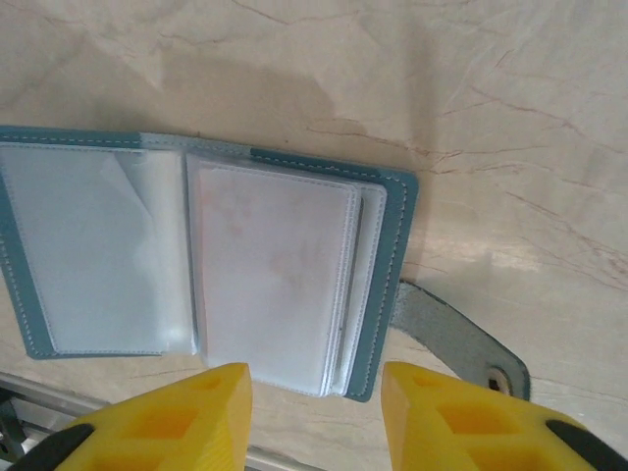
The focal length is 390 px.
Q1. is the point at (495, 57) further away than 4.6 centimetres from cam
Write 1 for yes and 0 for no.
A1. 1

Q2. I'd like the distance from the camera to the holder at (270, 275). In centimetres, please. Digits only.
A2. 14.1

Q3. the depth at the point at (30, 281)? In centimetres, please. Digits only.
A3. 15.2

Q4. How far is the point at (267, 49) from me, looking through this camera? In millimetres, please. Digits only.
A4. 120

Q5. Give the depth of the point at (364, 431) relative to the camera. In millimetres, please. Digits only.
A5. 182

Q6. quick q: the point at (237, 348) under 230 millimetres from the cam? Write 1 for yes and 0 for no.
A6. 1

